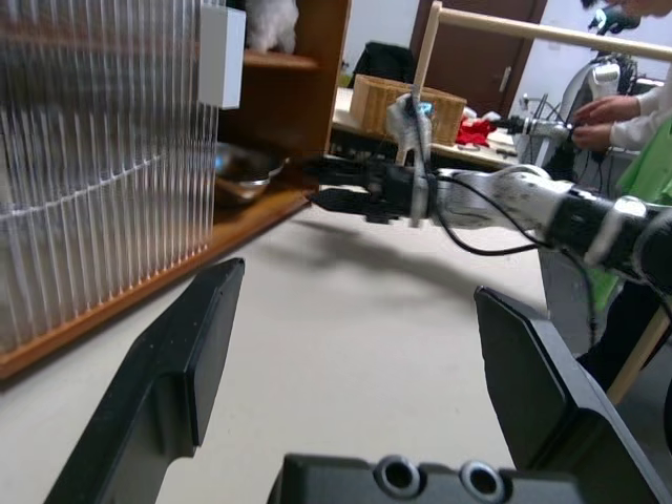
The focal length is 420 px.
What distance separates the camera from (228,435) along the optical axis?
0.671 feet

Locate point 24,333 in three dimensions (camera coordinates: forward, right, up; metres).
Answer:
(0.199, -0.150, -0.038)

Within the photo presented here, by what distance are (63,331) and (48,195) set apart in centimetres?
7.5

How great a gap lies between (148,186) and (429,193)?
9.88 inches

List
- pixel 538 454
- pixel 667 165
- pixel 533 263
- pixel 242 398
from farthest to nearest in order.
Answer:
1. pixel 667 165
2. pixel 533 263
3. pixel 242 398
4. pixel 538 454

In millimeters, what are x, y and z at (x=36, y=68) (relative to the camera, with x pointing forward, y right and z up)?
(166, -121, 75)

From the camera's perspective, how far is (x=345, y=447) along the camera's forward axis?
0.671ft

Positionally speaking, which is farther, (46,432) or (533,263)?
(533,263)

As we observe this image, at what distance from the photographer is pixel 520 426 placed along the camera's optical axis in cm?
8.4

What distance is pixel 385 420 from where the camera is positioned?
22.5cm

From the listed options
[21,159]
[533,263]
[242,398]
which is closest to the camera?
[21,159]

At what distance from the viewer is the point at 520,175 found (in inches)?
14.70

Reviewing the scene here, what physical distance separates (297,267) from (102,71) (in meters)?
0.218

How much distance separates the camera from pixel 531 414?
0.080 m

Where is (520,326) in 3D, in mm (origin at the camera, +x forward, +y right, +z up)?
(86, 38, -15)

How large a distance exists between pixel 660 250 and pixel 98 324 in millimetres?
395

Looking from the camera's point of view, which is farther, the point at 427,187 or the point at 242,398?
the point at 427,187

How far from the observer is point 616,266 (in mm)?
329

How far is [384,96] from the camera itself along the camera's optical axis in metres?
1.182

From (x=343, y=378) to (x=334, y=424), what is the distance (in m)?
0.038

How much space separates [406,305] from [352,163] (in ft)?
0.556

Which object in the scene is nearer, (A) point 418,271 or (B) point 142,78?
(B) point 142,78

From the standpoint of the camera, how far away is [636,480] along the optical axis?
0.062 metres
